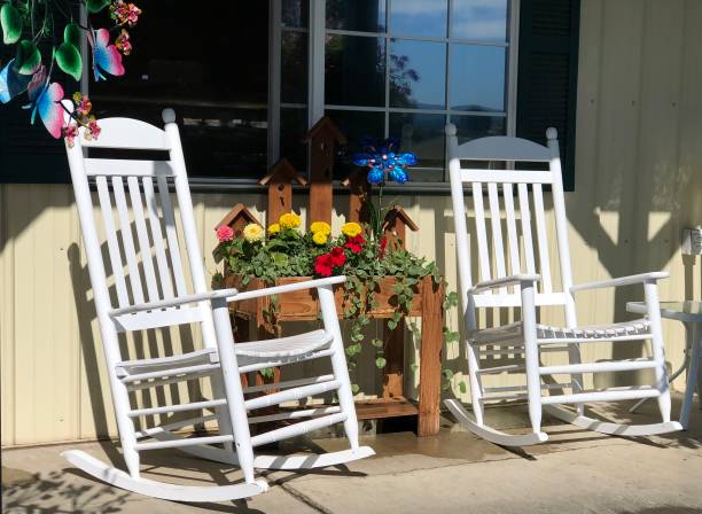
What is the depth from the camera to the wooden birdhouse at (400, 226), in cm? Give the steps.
Edge pixels: (401, 207), (401, 248)
Real size across the line of sight ≈ 16.7 cm
Size in the image = 248 − 207 = 41 px
Focal length ≈ 1030 px
Depth = focal length × real size / size in the image = 1030 × 16.7 / 41 = 419.5 cm
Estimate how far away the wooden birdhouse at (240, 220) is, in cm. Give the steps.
Edge pixels: (215, 230), (245, 205)
Real size across the line of sight ≈ 15.3 cm
Size in the image = √((245 − 215)² + (230 − 205)²) = 39 px
Depth = focal length × real size / size in the image = 1030 × 15.3 / 39 = 404.1 cm
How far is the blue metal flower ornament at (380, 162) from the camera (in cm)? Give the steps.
Edge pixels: (351, 161), (417, 161)
Real size across the line of sight ≈ 26.3 cm
Size in the image = 417 − 351 = 66 px
Depth = focal length × real size / size in the image = 1030 × 26.3 / 66 = 410.4 cm
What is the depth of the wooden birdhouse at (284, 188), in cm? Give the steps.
Edge pixels: (306, 181), (266, 222)
Real size across the line of sight ≈ 22.5 cm
Size in the image = √((306 − 266)² + (222 − 181)²) = 57 px
Depth = focal length × real size / size in the image = 1030 × 22.5 / 57 = 406.6 cm
